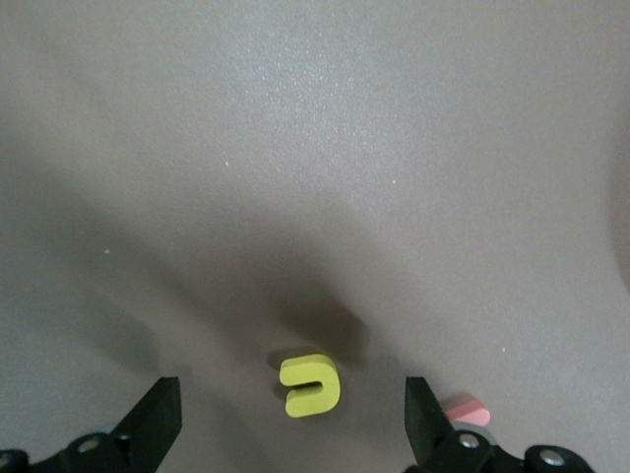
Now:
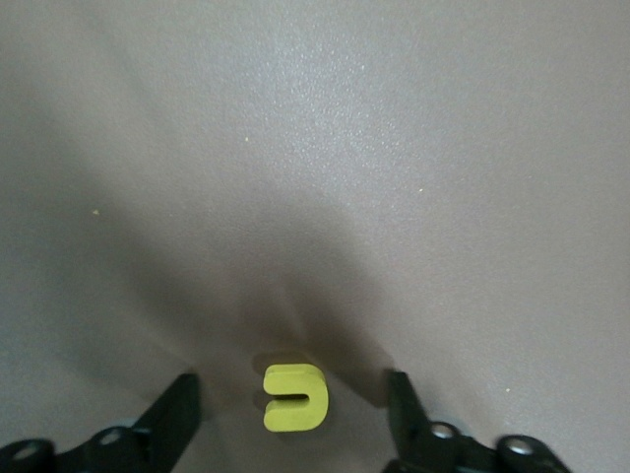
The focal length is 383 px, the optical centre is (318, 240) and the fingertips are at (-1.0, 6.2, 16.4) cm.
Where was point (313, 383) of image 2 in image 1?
[324, 371]
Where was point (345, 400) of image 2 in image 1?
[357, 381]
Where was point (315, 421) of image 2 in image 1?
[330, 403]
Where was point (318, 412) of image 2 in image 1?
[332, 395]
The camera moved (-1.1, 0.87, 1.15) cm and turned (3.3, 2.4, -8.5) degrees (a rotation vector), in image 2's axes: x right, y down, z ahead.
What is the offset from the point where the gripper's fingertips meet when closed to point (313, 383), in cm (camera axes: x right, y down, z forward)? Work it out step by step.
In image 1: (324, 371)
Lens distortion: small
With the camera's turn undone = (324, 371) rotated by (-3.3, -2.4, 8.5) degrees = (286, 395)
Parallax in x = 286 - 313 = -27 px
Pixels from centre = 286 - 318 = -32 px
Depth = (focal length × move right - pixels from centre × move ahead) / parallax = (383 × (-1.1) - (-32) × 1.15) / (-27) = (-421.3 - (-36.8)) / (-27) = -384.5 / (-27) = 14.2 cm
Right of the camera = (x - centre x) × depth / focal length = (313 - 318) × 14.2 / 383 = -0.2 cm
Down from the camera = (y - centre y) × depth / focal length = (383 - 240) × 14.2 / 383 = 5.3 cm
From the fingertips = (right, down, depth) - fingertips = (-0.2, 5.3, 14.2) - (-1.0, 6.2, 16.4) = (0.8, -0.9, -2.2) cm
Is that point where the fingertips would close? maybe
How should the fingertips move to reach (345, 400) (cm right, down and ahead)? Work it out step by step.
In image 1: (357, 381)
Lens distortion: small
With the camera's turn undone = (357, 381) rotated by (-3.3, -2.4, 8.5) degrees = (318, 409)
Parallax in x = 318 - 345 = -27 px
Pixels from centre = 318 - 318 = 0 px
Depth = (focal length × move right - pixels from centre × move ahead) / parallax = (383 × (-1.1) - 0 × 1.15) / (-27) = (-421.3 - 0) / (-27) = -421.3 / (-27) = 15.6 cm
Right of the camera = (x - centre x) × depth / focal length = (345 - 318) × 15.6 / 383 = 1.1 cm
Down from the camera = (y - centre y) × depth / focal length = (400 - 240) × 15.6 / 383 = 6.5 cm
From the fingertips = (right, down, depth) - fingertips = (1.1, 6.5, 15.6) - (-1.0, 6.2, 16.4) = (2.1, 0.3, -0.8) cm
Is that point where the fingertips would close? maybe
